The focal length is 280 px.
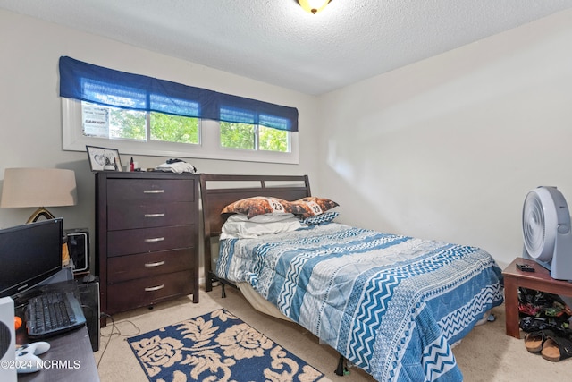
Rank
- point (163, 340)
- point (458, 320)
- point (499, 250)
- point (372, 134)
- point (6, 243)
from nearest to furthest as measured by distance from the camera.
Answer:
point (6, 243) → point (458, 320) → point (163, 340) → point (499, 250) → point (372, 134)

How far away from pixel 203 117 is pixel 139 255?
157 centimetres

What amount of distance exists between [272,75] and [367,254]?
2418mm

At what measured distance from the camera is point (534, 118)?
235 centimetres

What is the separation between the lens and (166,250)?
2.46 meters

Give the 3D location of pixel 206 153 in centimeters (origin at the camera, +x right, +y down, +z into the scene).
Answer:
(-90, -42, 316)

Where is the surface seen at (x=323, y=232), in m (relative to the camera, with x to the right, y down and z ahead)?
(0.39, 0.43, 2.94)

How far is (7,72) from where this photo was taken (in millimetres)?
2145

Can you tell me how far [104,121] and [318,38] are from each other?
6.82 ft

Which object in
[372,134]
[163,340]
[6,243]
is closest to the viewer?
[6,243]

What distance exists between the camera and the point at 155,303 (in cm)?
241

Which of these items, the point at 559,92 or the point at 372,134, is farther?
the point at 372,134

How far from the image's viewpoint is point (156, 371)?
1660 millimetres

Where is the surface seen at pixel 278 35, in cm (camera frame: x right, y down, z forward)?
(-7, -137, 249)

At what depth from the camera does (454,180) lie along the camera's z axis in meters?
2.82

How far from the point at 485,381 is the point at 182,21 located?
3.19m

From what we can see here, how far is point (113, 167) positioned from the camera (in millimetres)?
2400

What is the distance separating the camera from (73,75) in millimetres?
2371

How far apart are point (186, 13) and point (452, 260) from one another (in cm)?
267

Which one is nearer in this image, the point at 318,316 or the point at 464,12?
the point at 318,316

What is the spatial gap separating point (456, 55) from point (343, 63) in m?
1.09

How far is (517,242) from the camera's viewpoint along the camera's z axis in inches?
97.1
